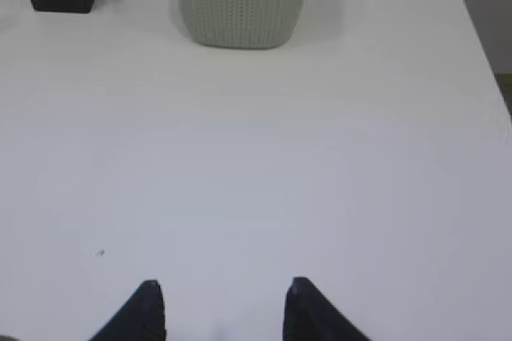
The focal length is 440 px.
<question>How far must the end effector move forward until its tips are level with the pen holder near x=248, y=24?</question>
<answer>42.4 centimeters from the fingertips.</answer>
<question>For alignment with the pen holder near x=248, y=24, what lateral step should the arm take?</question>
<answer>3.8 centimeters to the right, approximately.</answer>
